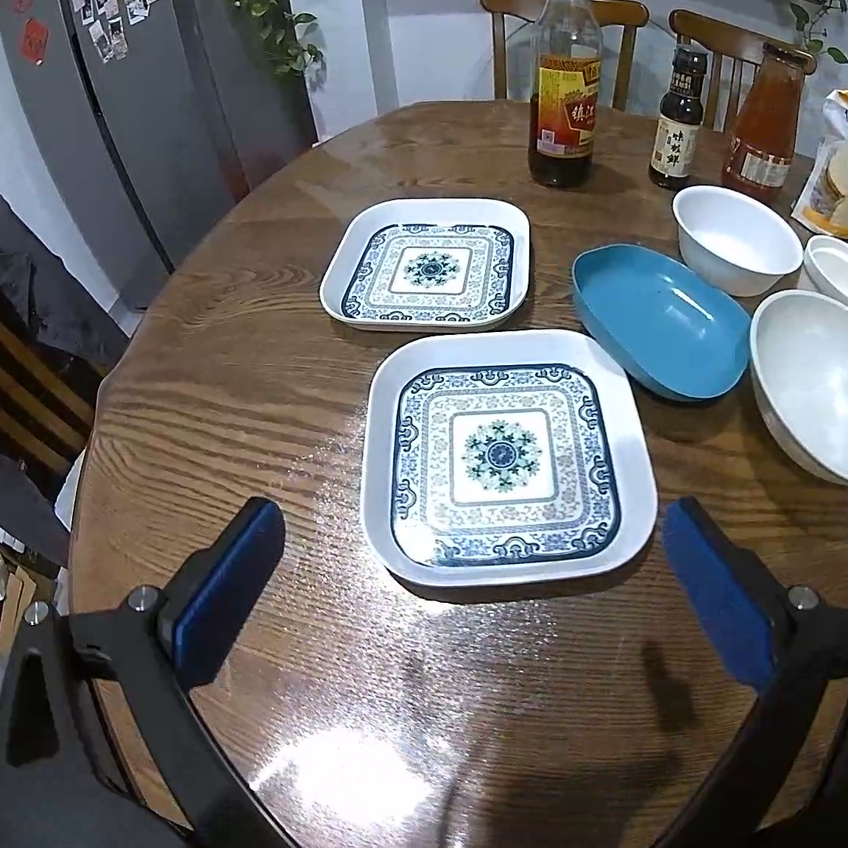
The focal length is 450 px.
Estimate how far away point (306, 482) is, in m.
0.24
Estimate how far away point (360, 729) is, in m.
0.16
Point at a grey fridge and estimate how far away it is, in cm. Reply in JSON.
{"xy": [155, 112], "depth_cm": 79.7}
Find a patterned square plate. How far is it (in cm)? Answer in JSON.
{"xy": [507, 467], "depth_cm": 24.0}
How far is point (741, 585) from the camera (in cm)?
6.9
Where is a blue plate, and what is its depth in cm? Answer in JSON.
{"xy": [675, 331], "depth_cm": 29.7}
